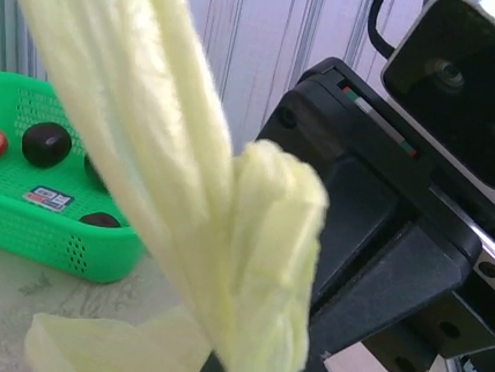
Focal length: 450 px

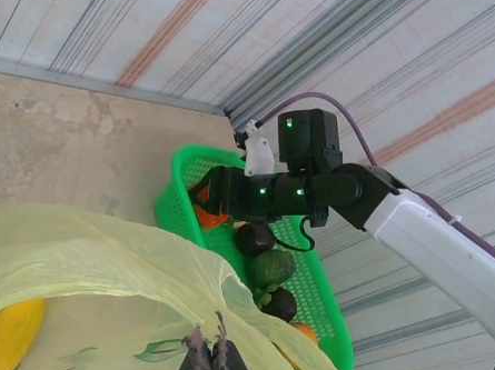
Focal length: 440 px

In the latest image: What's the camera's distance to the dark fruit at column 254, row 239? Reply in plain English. Close to 70.2 centimetres.
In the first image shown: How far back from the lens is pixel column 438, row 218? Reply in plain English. 12.1 centimetres from the camera.
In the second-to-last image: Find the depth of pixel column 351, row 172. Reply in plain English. I'd estimate 12.4 centimetres.
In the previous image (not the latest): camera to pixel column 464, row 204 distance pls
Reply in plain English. I'd estimate 13.2 centimetres.
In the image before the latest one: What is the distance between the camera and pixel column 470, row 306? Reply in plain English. Roughly 13.7 centimetres.
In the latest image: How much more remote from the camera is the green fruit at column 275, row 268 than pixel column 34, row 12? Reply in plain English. About 13.1 centimetres.
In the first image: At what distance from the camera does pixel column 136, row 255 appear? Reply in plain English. It's about 47.4 centimetres away.
